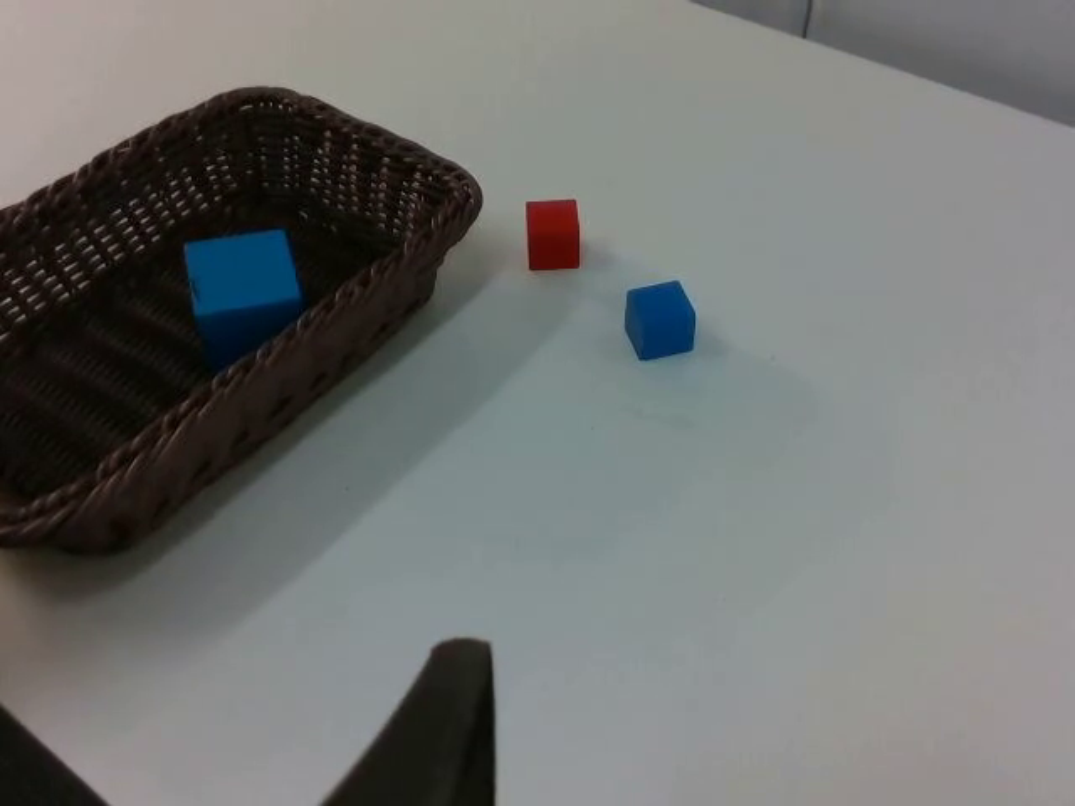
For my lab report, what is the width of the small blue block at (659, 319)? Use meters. 0.038 meters
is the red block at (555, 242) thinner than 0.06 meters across yes
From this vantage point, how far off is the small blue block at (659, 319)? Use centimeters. 52.0 centimeters
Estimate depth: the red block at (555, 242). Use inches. 22.6 inches
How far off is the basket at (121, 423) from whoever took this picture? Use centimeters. 50.2 centimeters
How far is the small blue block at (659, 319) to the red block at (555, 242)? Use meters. 0.089 meters
